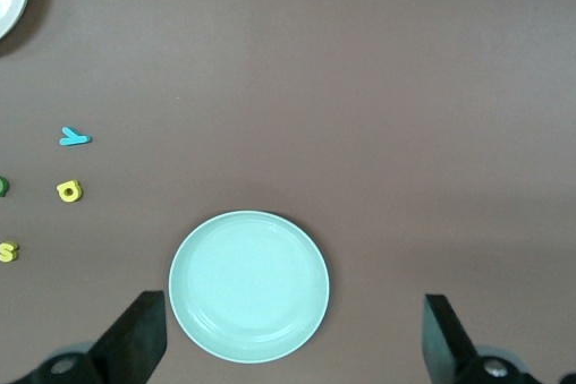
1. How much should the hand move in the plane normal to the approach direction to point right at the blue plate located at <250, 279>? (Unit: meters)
left: 0.084 m and down: 0.156 m
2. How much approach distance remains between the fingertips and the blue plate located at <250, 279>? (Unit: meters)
~0.379 m
